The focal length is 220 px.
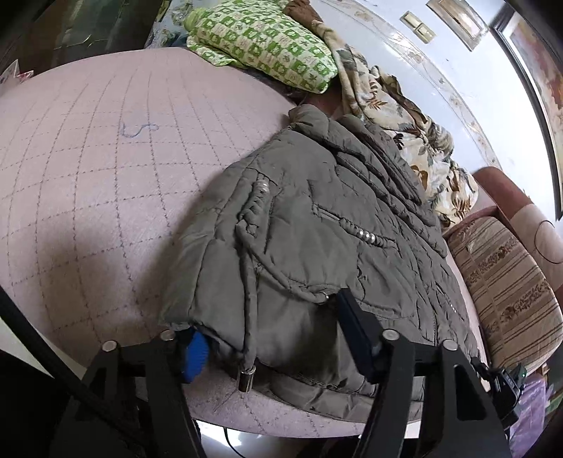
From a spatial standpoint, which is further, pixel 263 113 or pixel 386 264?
pixel 263 113

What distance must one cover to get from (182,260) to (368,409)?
0.160 metres

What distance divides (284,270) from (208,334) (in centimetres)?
5.3

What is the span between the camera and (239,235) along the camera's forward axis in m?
0.115

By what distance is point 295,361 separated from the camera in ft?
0.322

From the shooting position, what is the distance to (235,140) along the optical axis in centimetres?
24.9

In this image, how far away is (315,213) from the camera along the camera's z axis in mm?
183

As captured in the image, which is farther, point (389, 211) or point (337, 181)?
point (389, 211)

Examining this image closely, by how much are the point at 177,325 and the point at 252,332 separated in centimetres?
3.3

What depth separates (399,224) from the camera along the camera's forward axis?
357mm

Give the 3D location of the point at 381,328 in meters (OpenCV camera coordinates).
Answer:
(0.042, 0.039, 0.077)

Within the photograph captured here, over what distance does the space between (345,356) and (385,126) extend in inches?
28.79

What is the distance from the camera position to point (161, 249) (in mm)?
119

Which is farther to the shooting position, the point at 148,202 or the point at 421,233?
the point at 421,233

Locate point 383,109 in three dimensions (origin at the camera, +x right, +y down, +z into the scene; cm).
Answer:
(36.6, -44.5, 61.0)

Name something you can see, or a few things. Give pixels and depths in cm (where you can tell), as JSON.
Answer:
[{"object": "leaf-print blanket", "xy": [404, 123], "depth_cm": 60.9}, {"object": "pink quilted bed cover", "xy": [88, 182]}, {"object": "green checked pillow", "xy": [267, 39]}]

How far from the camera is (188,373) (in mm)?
60

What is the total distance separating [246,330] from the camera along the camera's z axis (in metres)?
0.089
